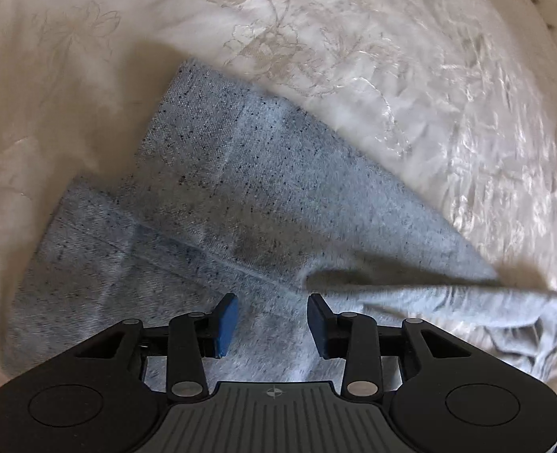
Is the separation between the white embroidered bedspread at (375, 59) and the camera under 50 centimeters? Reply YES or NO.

YES.

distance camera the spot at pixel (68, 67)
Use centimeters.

13.0 centimeters.

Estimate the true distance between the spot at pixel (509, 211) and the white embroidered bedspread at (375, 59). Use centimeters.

28.8 centimeters.

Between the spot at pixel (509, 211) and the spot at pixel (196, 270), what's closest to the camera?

The spot at pixel (196, 270).

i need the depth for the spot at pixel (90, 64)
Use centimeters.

13.7 centimeters.

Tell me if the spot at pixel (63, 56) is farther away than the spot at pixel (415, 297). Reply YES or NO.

NO.

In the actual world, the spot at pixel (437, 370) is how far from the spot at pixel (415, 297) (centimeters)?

15.0 centimeters.

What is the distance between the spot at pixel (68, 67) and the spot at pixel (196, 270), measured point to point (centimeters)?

14.8 centimeters.

